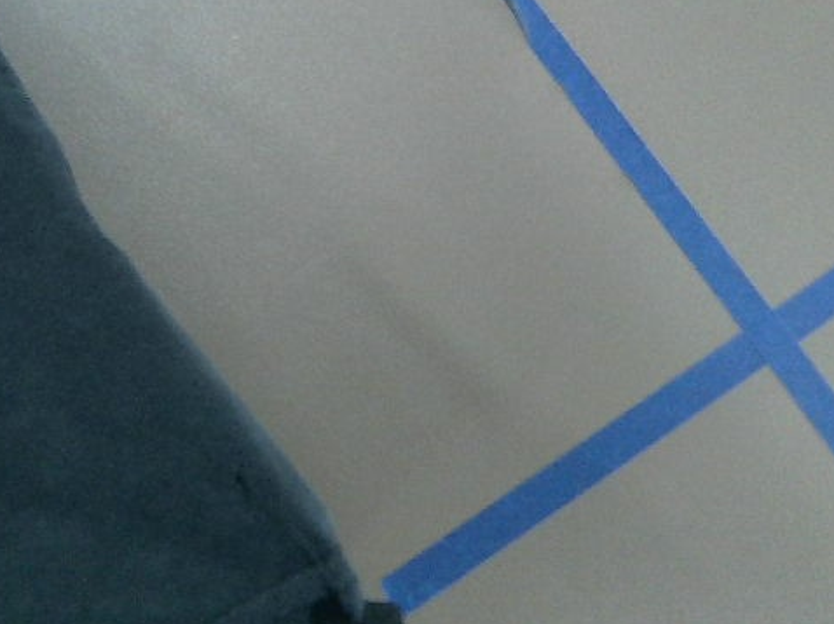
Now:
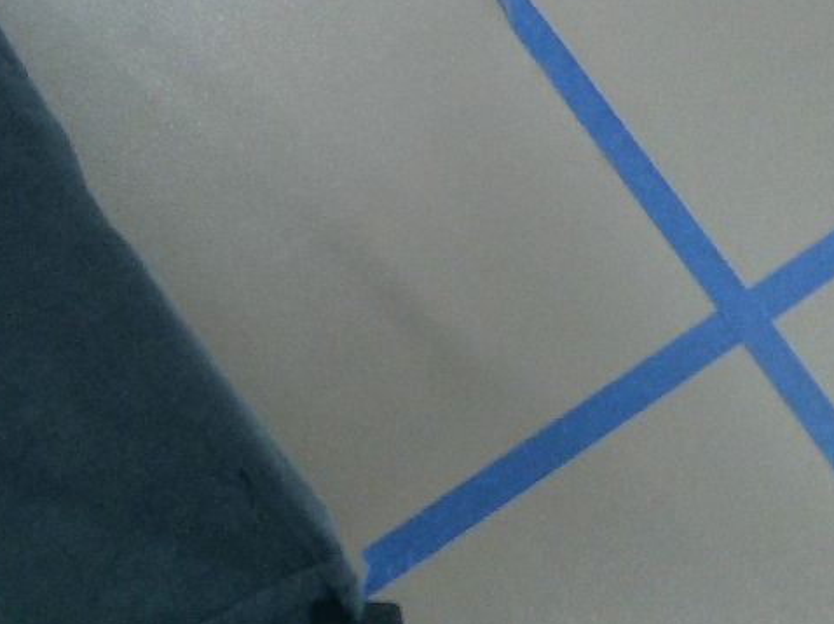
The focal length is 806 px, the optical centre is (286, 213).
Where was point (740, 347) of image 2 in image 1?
[766, 369]
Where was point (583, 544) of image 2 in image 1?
[607, 572]
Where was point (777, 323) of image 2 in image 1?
[804, 344]
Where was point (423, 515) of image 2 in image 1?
[443, 542]
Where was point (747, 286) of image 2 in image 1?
[773, 306]
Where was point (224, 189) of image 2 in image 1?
[238, 209]
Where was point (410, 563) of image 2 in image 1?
[431, 592]
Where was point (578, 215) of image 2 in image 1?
[598, 234]
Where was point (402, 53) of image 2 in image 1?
[418, 71]
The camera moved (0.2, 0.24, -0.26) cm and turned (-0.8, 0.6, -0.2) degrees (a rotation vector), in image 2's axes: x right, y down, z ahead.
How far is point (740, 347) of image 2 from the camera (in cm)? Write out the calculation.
Match in image 1: (766, 369)
Lens distortion: small
Without the rotation = (766, 369) rotated by (0.8, -0.6, 0.2) degrees = (753, 358)
Shift in x = 753 − 740 = 13 px
Pixels from centre = 753 − 286 = 467 px
Depth = (focal length × move right − pixels from centre × move ahead) / shift = (806 × 0.2 − 467 × (-0.26)) / 13 = (161.2 − (-121.42)) / 13 = 282.62 / 13 = 21.7 cm
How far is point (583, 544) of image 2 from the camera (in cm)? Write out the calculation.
Match in image 1: (607, 572)
Lens distortion: small
Without the rotation = (607, 572) rotated by (0.8, -0.6, 0.2) degrees = (594, 558)
Shift in y = 558 − 544 = 14 px
Pixels from centre = 558 − 213 = 345 px
Depth = (focal length × move down − pixels from centre × move ahead) / shift = (806 × 0.24 − 345 × (-0.26)) / 14 = (193.44 − (-89.7)) / 14 = 283.14 / 14 = 20.2 cm
